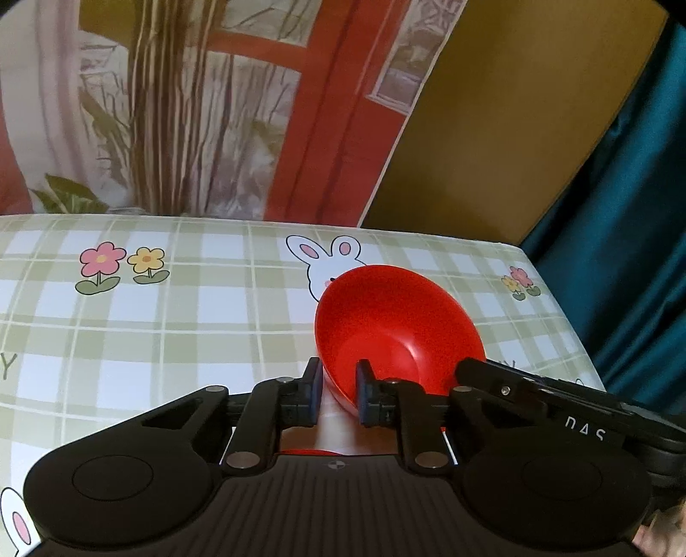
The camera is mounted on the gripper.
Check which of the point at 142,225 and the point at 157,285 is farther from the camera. the point at 142,225
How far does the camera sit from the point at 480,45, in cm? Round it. about 22 cm
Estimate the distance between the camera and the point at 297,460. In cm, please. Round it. about 6 cm
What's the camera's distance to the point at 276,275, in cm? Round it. about 25 cm
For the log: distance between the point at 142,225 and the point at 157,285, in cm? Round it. about 8 cm
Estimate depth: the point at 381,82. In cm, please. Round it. about 23 cm
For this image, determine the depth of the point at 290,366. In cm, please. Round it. about 20 cm
